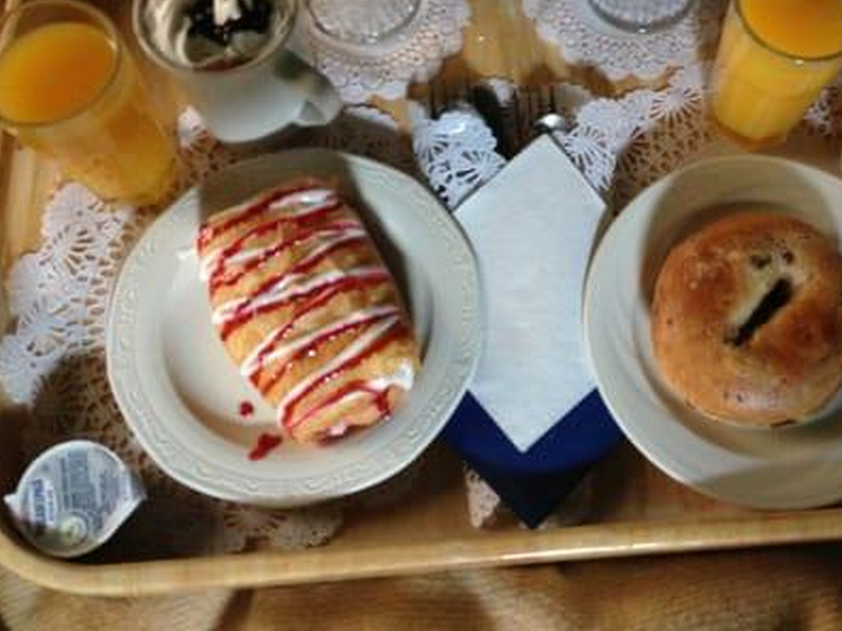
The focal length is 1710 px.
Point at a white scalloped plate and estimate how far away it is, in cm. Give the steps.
Position in the image: (205, 376)
Endpoints: (124, 410), (474, 261)
Size in the image = sqrt((474 - 124)^2 + (410 - 261)^2) = 380 px
Actual size ≈ 18.1 cm
Distance = focal length * actual size / size in the image = 1710 * 18.1 / 380 = 81.5 cm
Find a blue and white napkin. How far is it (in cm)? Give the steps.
Position in the image: (533, 333)
Endpoints: (529, 525), (533, 141)
Size in the image = sqrt((533 - 529)^2 + (525 - 141)^2) = 384 px
Actual size ≈ 18.6 cm
Distance = focal length * actual size / size in the image = 1710 * 18.6 / 384 = 82.8 cm
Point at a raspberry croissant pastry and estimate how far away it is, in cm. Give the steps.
Position in the image: (308, 310)
Endpoints: (252, 199), (367, 425)
Size in the image = sqrt((367 - 252)^2 + (425 - 199)^2) = 254 px
Actual size ≈ 11.8 cm
Distance = focal length * actual size / size in the image = 1710 * 11.8 / 254 = 79.4 cm
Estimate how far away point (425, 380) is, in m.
0.804
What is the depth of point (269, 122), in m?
0.855
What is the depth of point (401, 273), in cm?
83.9
